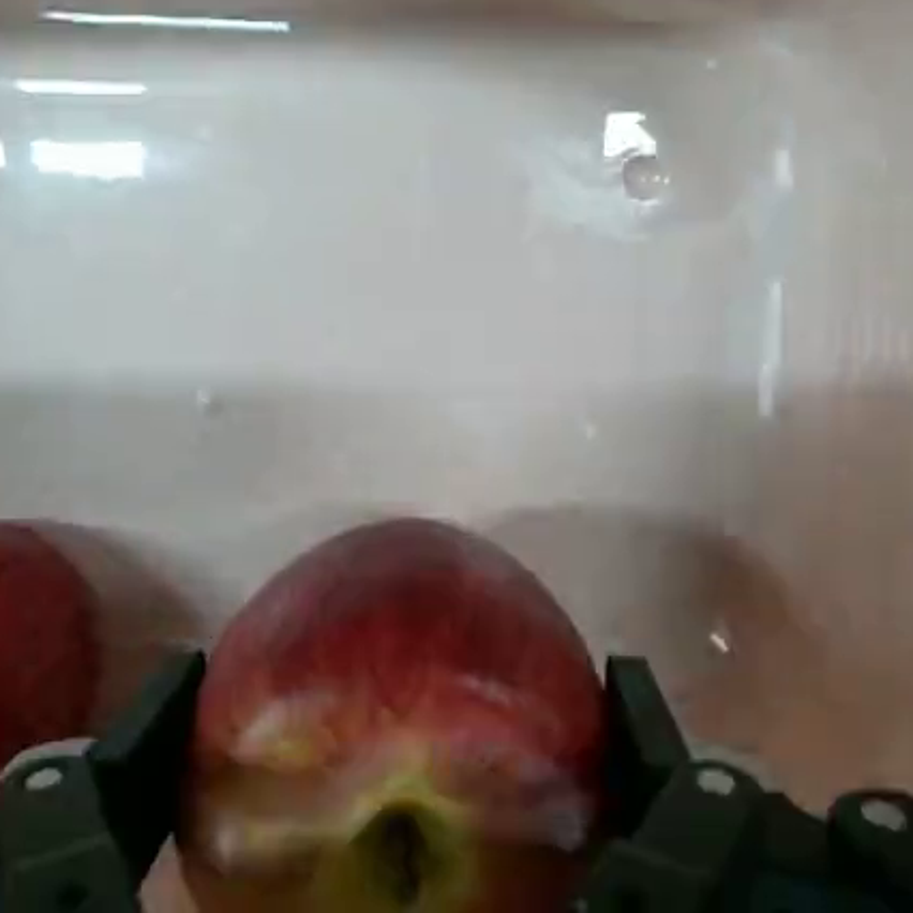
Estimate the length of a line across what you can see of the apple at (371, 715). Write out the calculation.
Real size ≈ 6.0 cm
Edge pixels: (198, 712), (603, 720)
Size in the image = √((603 − 198)² + (720 − 712)²) = 405 px
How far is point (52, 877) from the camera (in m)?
0.077
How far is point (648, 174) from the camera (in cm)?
20.0
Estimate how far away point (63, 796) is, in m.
0.098
